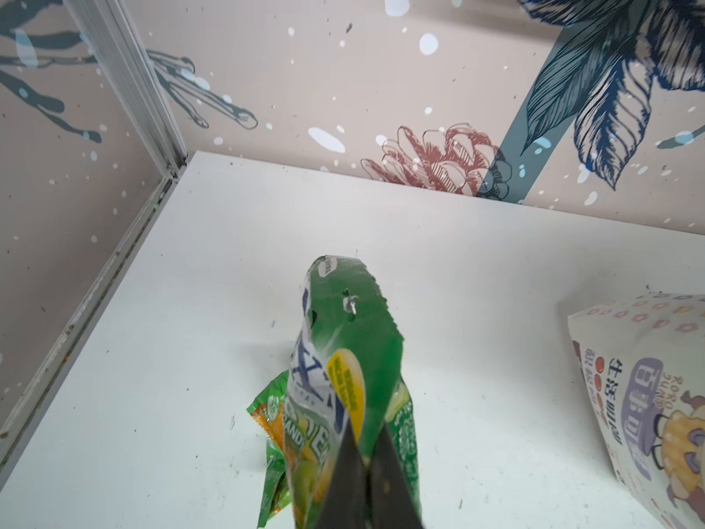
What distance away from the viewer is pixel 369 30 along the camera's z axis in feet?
1.20

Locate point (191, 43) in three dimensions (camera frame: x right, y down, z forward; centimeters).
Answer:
(-21.6, -27.8, 40.1)

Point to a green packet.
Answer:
(350, 348)

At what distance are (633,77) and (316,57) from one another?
41.7 cm

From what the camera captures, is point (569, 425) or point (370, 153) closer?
point (569, 425)

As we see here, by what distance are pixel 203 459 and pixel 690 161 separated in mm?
772

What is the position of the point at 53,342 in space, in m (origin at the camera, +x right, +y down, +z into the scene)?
(-0.379, 0.092, 0.395)

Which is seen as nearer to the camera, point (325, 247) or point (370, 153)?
point (325, 247)

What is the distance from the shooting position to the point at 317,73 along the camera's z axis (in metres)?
0.41

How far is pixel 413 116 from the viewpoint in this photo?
0.45m

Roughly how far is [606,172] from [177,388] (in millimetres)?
689

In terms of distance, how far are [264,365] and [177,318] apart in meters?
0.12

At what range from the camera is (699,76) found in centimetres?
35.5

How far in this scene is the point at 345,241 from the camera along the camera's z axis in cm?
45.5

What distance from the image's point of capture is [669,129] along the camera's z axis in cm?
41.1

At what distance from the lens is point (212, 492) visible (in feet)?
0.98

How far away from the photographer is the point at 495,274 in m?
0.45

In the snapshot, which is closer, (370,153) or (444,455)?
(444,455)
